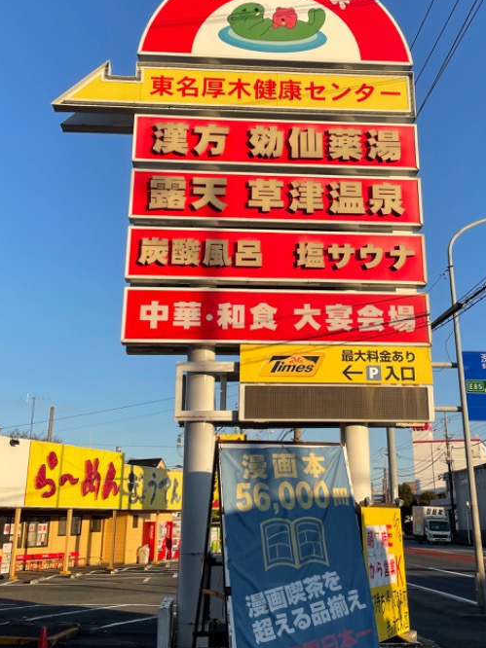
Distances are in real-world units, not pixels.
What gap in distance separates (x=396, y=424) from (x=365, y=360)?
3.91 ft

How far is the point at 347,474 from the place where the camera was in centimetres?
1124

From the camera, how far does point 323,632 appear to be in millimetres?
9790

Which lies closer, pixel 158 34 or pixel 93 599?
pixel 158 34

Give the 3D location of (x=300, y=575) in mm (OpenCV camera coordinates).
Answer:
(766, 3272, 10141)

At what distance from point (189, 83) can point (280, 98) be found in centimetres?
176

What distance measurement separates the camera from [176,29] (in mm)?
14243

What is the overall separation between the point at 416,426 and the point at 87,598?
15988mm

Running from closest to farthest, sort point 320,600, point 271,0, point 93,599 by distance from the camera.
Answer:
point 320,600 < point 271,0 < point 93,599

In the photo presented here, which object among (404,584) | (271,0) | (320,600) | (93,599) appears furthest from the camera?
(93,599)

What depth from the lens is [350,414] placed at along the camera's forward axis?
1270cm

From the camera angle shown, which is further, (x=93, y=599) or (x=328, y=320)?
(x=93, y=599)

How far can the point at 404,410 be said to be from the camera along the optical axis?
12.8 m

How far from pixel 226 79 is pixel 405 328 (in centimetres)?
581

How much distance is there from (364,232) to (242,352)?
3251mm

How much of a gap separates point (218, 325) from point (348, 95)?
5168 mm

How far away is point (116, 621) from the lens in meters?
18.7

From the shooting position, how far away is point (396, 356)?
13.0 m

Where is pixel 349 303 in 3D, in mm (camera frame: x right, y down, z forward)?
(1898, -380, 13293)

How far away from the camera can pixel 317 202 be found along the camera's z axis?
1356cm

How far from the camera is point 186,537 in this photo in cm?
1230

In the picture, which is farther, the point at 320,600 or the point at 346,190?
the point at 346,190

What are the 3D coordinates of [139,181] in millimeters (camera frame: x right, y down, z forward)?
(-1859, -2579, 13437)
